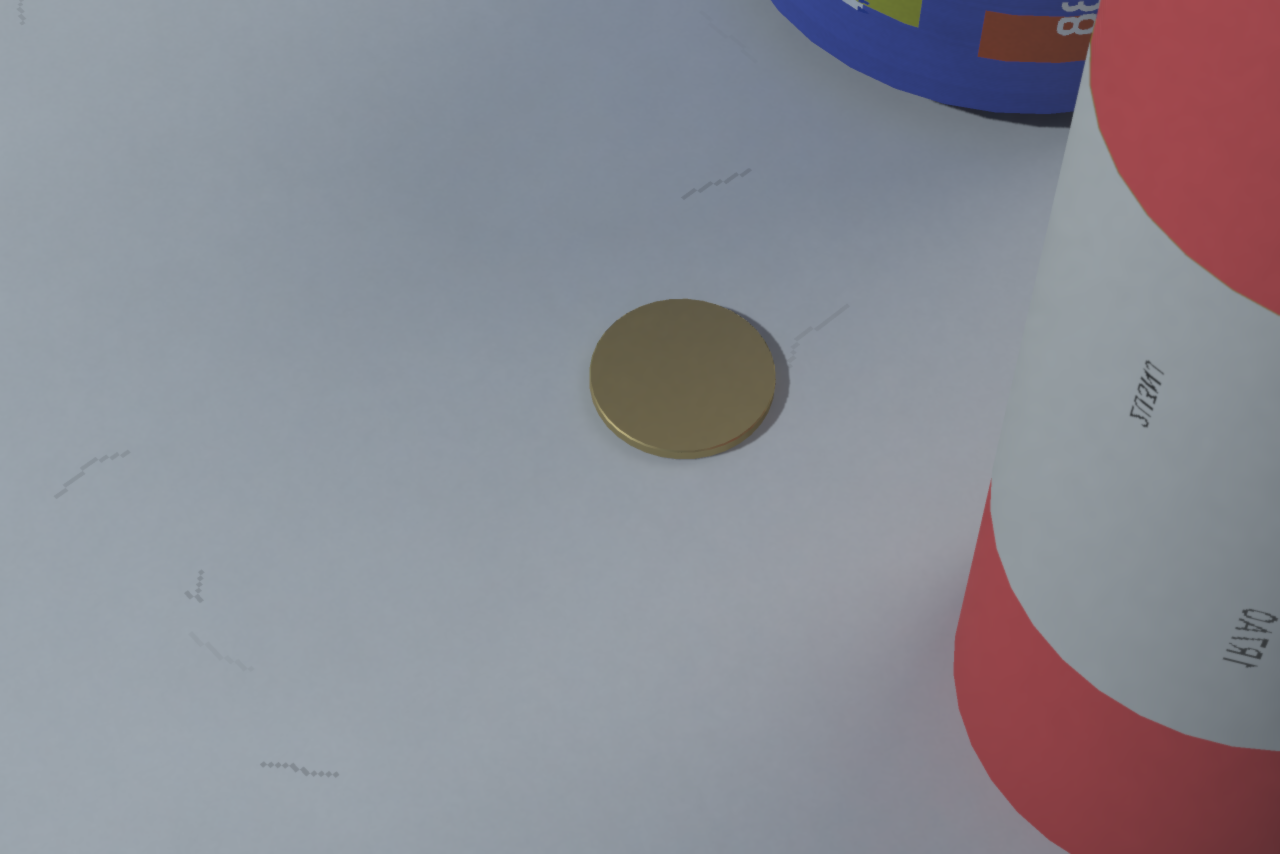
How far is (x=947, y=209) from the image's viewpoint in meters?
0.382

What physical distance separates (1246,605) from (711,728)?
3.48 inches

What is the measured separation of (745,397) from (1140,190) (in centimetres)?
13.0

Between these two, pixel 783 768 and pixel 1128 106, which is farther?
pixel 783 768

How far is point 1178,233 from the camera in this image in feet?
0.768

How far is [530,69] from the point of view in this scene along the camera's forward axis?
0.396 metres

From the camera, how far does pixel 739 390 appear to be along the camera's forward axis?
36.2cm

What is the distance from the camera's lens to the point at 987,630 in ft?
1.040

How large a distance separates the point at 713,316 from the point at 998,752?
0.077 meters

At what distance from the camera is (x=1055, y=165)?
0.387 metres

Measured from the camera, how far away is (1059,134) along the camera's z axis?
1.280 ft

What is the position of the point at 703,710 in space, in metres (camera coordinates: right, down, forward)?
(0.008, 0.036, 0.338)

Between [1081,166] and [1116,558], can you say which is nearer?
[1081,166]

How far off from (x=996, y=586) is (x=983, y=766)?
0.035 m

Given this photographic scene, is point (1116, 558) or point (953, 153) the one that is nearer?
point (1116, 558)

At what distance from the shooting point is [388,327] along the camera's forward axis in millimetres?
370

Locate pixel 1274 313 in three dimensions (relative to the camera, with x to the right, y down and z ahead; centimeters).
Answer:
(5.5, -1.0, 23.1)
